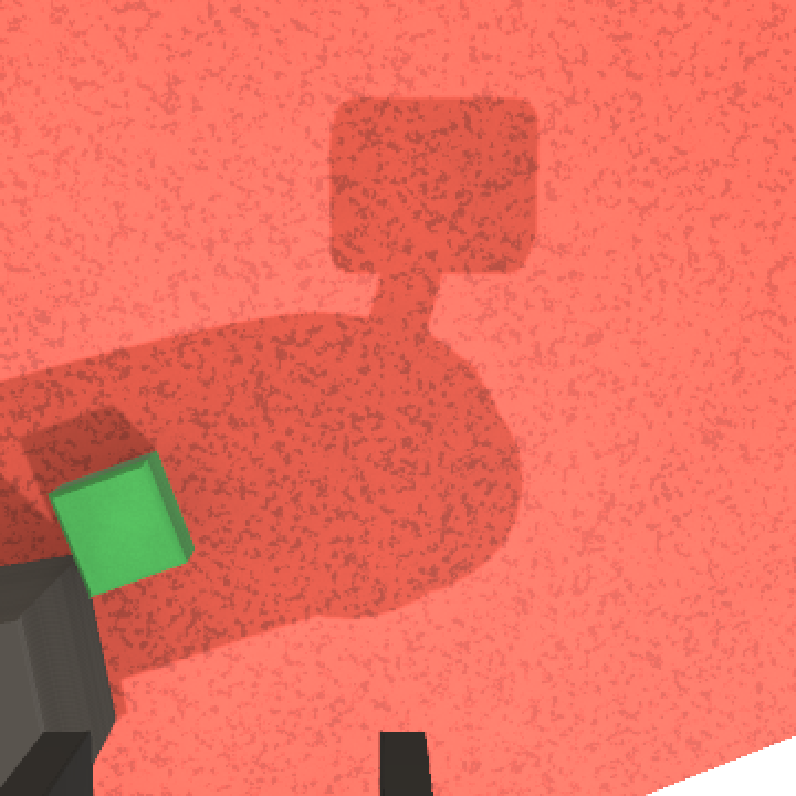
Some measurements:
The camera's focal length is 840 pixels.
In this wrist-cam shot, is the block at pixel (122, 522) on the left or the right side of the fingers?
The answer is left.

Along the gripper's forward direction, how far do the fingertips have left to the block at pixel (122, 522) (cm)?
About 10.7 centimetres along the axis.

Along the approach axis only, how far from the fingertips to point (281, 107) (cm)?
Roughly 12.5 centimetres.

